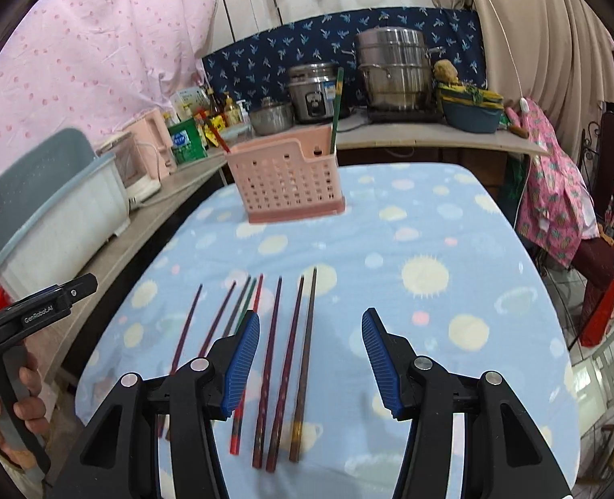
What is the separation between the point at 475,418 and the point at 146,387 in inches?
4.42

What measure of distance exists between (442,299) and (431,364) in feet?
0.690

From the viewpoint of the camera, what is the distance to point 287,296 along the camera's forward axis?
1.014ft

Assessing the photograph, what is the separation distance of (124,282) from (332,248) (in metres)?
0.437

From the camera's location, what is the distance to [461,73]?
29.02 inches

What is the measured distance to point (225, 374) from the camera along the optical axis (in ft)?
0.240

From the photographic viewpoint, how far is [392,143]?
2.027 feet

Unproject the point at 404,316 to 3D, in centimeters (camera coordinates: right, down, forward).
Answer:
(10.5, 7.1, 24.7)

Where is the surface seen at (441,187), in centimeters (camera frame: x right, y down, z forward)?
(26.4, -12.3, 43.1)

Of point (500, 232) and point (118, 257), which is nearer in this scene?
point (500, 232)

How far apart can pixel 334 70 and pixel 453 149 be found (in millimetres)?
547

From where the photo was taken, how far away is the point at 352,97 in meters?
1.070

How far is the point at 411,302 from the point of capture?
0.258m

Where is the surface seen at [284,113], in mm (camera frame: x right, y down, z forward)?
(-90, -544, 890)

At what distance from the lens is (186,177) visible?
654mm

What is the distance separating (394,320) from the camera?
0.810ft

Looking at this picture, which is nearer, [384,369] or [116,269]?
[384,369]

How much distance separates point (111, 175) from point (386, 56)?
85.7 centimetres

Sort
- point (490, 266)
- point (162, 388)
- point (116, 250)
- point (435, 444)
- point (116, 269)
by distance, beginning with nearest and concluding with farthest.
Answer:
point (435, 444), point (162, 388), point (490, 266), point (116, 269), point (116, 250)

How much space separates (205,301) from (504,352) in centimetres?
37.9

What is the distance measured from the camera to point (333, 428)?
17.6 centimetres

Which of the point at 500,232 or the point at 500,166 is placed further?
the point at 500,166

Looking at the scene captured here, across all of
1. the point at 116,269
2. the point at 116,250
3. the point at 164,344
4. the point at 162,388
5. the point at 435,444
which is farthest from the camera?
the point at 116,250
